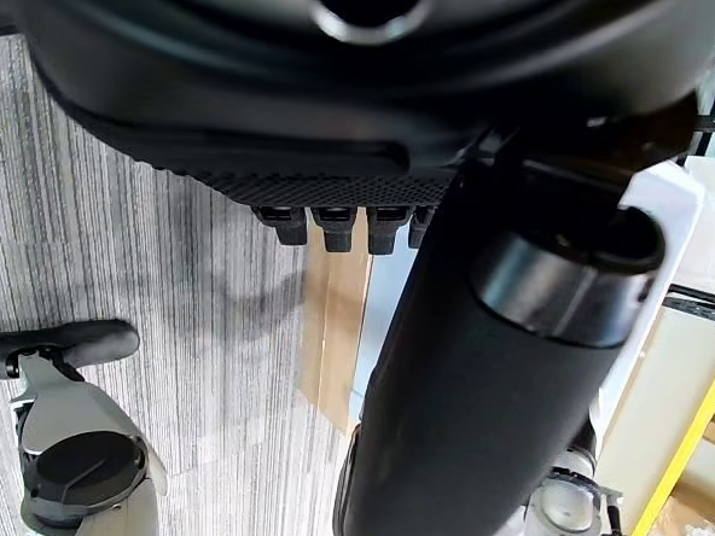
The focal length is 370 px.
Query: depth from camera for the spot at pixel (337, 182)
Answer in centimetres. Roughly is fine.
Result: 9 centimeters
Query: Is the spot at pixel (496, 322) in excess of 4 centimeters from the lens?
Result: yes
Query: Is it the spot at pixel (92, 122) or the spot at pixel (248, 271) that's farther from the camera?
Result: the spot at pixel (248, 271)
